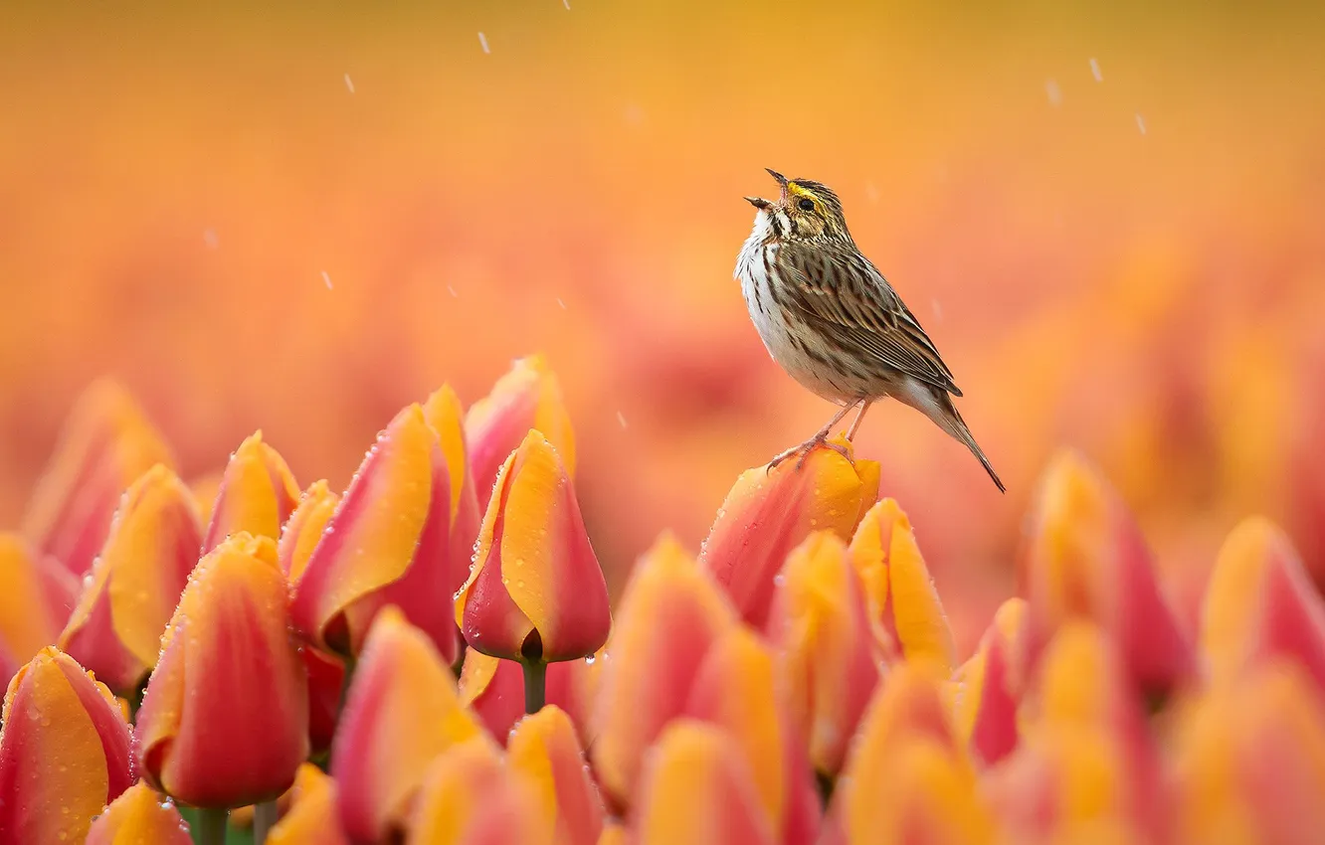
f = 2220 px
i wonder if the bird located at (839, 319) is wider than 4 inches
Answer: nope
